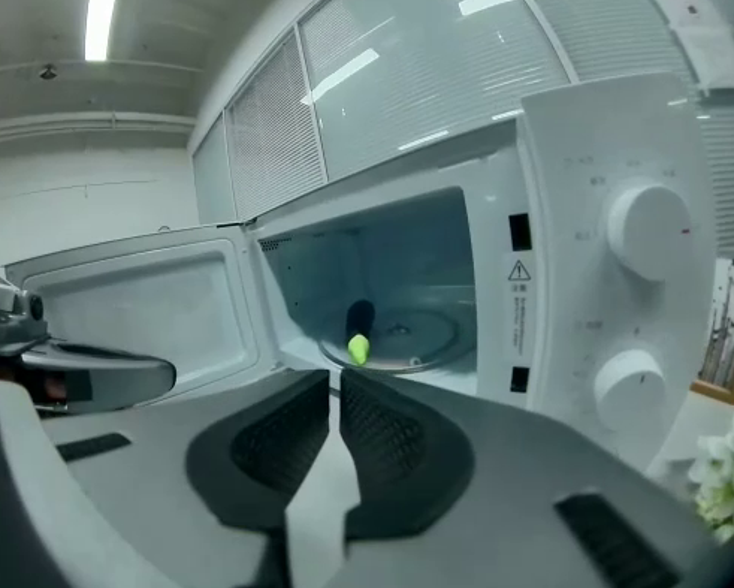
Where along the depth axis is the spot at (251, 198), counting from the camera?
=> Looks like 143.4cm.
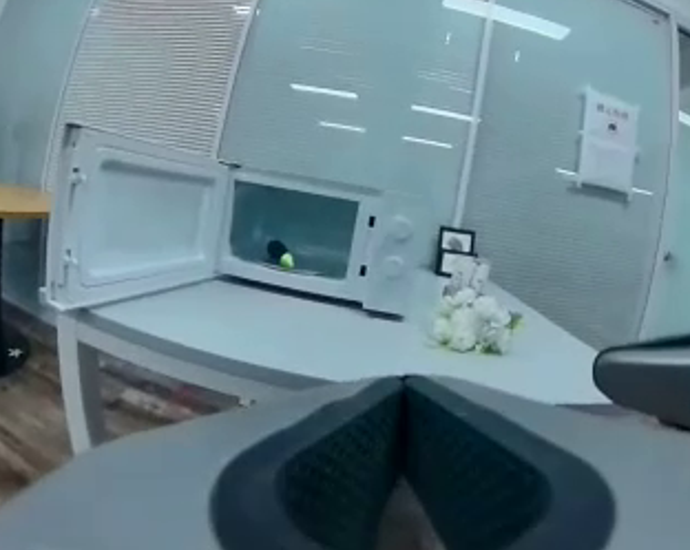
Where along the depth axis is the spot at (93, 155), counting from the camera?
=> Looks like 37.8cm.
